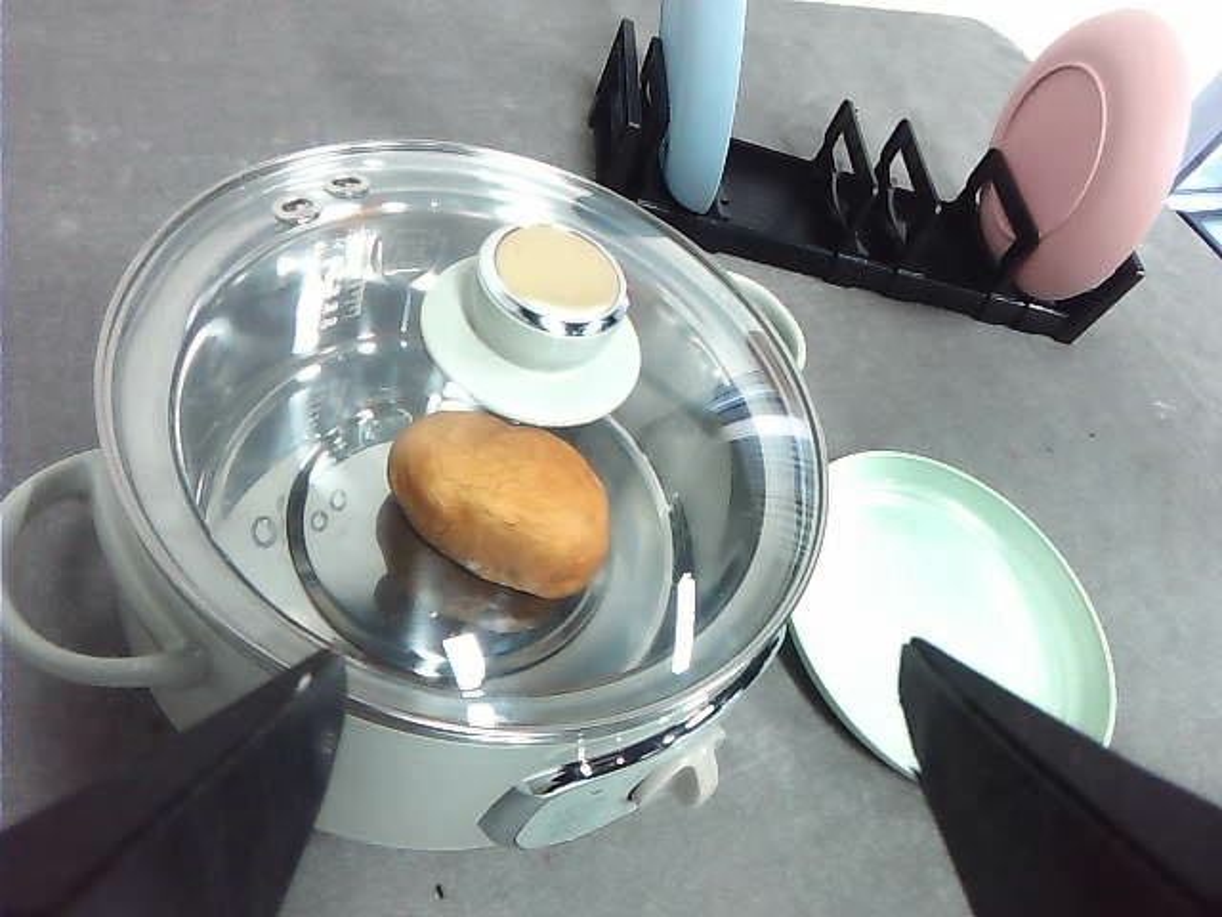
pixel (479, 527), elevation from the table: 0.093 m
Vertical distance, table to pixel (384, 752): 0.124 m
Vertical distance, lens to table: 0.373 m
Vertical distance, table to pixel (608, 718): 0.140 m
